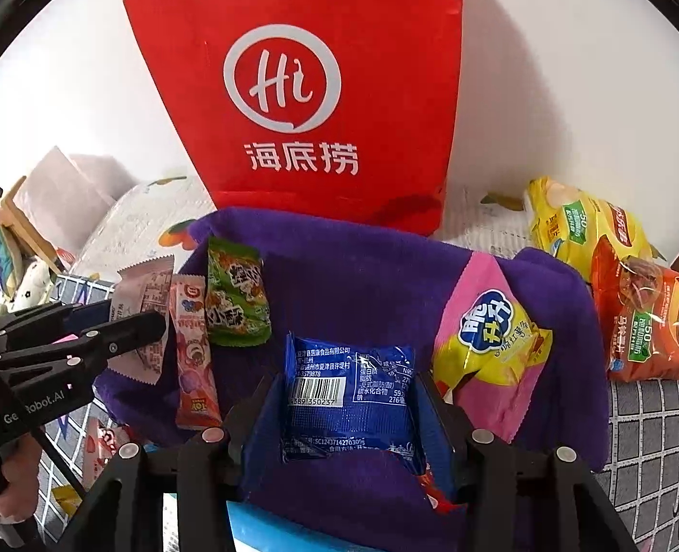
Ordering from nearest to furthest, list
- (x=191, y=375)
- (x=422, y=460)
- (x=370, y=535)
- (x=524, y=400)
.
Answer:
1. (x=422, y=460)
2. (x=370, y=535)
3. (x=524, y=400)
4. (x=191, y=375)

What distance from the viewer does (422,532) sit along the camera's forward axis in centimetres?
12.4

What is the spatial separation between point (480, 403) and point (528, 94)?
28.8 centimetres

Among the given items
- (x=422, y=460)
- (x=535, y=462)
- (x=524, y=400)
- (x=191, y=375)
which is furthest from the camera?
(x=191, y=375)

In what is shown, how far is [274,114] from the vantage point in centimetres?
18.4

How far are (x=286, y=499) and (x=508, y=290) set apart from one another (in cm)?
18.6

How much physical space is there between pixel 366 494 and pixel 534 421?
0.410 feet

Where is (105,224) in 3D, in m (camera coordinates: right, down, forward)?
(-0.382, -0.094, 0.369)

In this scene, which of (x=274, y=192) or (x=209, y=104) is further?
(x=274, y=192)

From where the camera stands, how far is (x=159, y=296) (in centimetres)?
15.0

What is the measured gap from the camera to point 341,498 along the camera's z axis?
14.5 centimetres

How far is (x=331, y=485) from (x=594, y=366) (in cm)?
19.5

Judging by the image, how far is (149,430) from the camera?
0.150 meters

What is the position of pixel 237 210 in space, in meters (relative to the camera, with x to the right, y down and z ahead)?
(-0.096, -0.063, 0.265)

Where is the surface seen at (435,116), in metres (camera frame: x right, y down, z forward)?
(0.058, -0.102, 0.160)

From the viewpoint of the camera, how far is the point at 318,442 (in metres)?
0.089

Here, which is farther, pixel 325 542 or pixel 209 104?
pixel 209 104

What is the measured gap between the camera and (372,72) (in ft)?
0.477

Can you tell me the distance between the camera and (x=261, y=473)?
0.238 ft

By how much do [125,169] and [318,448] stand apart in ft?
1.863

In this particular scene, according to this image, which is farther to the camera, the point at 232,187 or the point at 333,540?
the point at 232,187

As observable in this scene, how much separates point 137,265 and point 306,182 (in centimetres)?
14.4

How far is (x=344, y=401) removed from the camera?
0.098 meters
